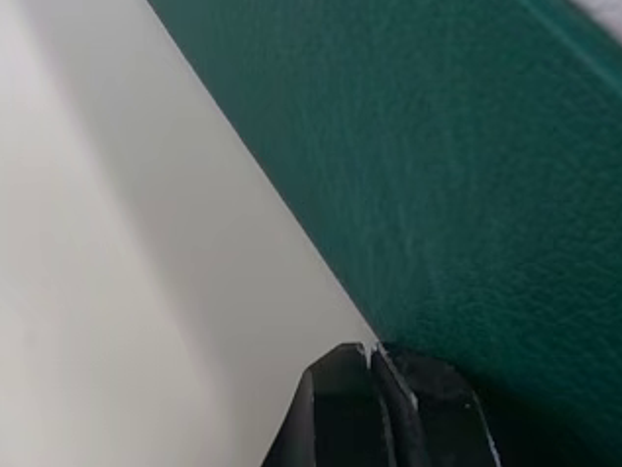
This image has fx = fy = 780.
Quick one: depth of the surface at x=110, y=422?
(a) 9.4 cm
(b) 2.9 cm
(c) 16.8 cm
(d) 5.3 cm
(a) 9.4 cm

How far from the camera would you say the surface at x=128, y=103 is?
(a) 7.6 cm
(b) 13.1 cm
(b) 13.1 cm

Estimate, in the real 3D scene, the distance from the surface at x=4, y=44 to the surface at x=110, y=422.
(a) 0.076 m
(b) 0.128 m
(a) 0.076 m

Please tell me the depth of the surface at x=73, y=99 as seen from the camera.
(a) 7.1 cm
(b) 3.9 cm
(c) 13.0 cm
(c) 13.0 cm

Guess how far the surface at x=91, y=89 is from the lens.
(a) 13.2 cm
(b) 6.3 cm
(a) 13.2 cm

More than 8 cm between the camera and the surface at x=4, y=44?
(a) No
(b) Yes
(b) Yes

